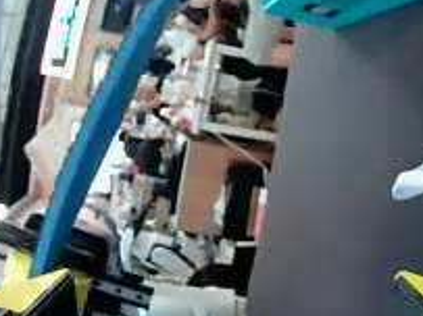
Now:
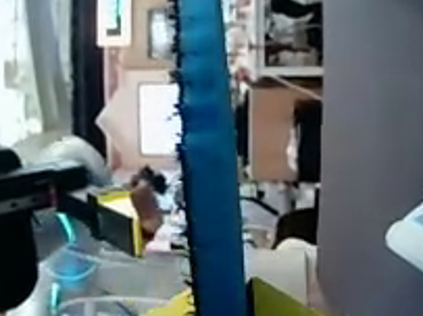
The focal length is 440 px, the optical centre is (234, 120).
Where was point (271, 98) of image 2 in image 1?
[208, 153]
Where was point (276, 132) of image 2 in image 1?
[207, 186]
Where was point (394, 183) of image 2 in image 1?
[342, 220]
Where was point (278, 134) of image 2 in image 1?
[208, 188]
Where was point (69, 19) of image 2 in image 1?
[17, 41]
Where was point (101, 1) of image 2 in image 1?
[52, 29]
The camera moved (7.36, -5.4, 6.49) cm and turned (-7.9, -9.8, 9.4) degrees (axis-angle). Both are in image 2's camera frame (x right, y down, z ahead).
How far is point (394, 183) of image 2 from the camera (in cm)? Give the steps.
In image 1: (342, 220)
Lens distortion: too large to triangulate
Depth ≈ 53.0 cm
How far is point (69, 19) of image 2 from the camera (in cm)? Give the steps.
In image 1: (17, 41)
Lens distortion: too large to triangulate
Depth ≈ 689.8 cm
